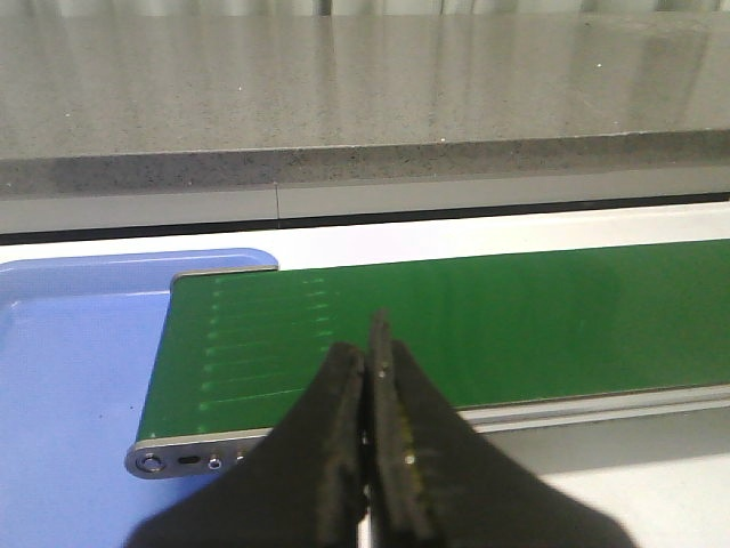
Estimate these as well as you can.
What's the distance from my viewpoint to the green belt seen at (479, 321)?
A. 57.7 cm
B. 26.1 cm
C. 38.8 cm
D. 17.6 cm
C. 38.8 cm

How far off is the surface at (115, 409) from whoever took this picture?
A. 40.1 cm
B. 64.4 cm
A. 40.1 cm

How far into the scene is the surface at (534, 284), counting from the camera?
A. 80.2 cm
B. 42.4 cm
B. 42.4 cm

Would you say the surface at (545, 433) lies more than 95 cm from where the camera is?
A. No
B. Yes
A. No

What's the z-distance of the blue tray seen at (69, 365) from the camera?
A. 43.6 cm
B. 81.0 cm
A. 43.6 cm

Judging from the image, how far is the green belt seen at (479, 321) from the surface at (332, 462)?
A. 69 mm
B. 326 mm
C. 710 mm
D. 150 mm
B. 326 mm

